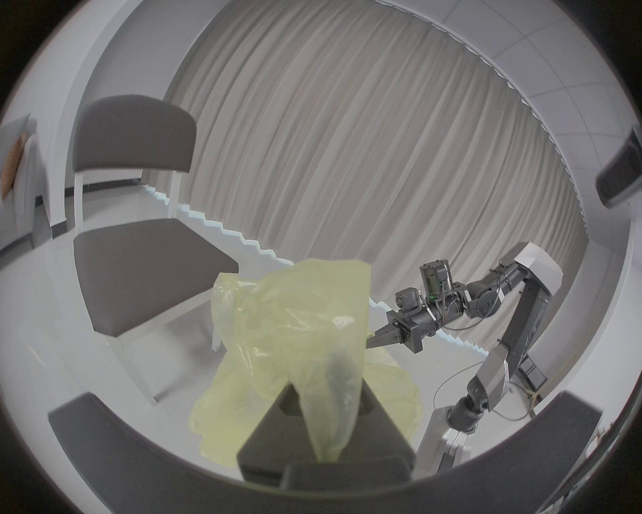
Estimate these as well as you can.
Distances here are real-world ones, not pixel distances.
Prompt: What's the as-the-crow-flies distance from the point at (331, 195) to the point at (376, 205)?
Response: Somewhere around 1.2 feet.

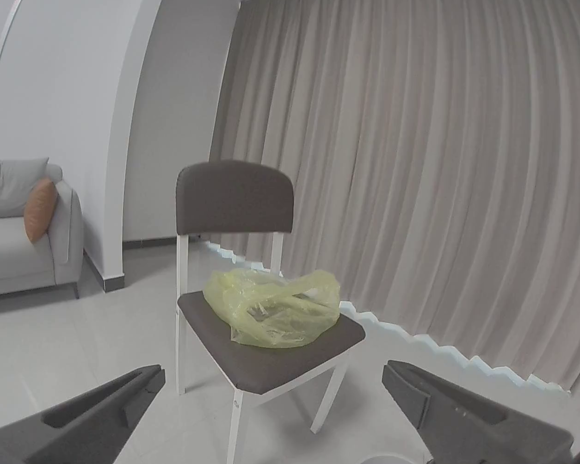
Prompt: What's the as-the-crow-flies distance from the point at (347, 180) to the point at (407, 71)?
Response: Somewhere around 2.8 feet.

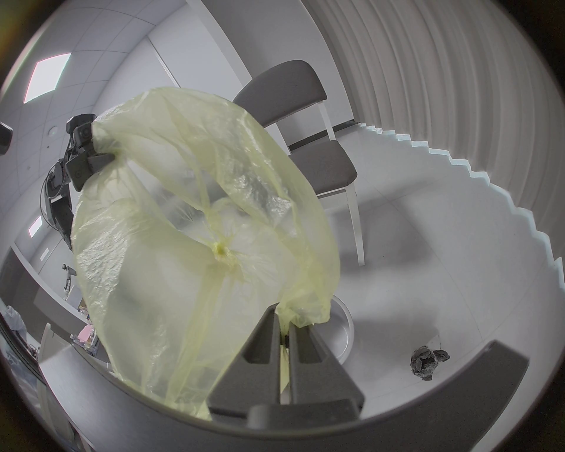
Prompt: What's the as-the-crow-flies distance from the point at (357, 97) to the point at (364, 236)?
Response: Somewhere around 6.3 feet.

